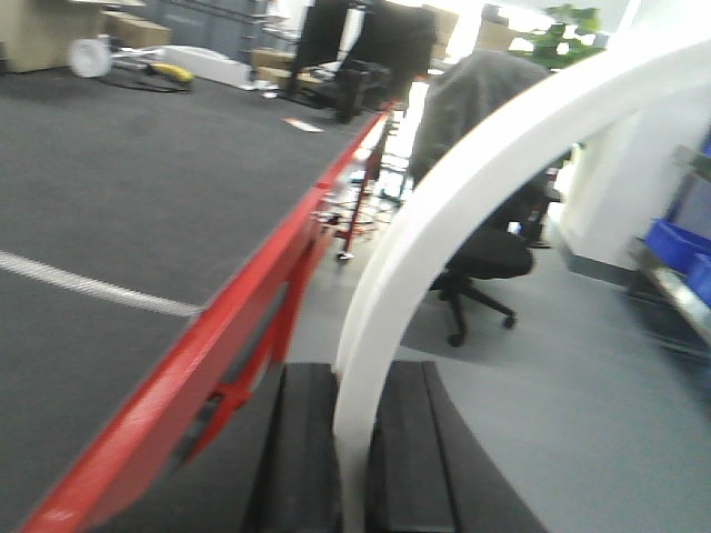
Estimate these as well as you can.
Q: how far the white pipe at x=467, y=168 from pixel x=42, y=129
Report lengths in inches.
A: approximately 49 in
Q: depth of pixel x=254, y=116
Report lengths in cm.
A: approximately 174 cm
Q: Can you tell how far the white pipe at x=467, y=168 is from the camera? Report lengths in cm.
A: approximately 9 cm
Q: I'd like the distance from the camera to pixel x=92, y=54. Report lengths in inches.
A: approximately 65 in
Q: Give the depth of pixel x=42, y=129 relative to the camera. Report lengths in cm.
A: approximately 114 cm
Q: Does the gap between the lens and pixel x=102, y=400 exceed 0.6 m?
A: no
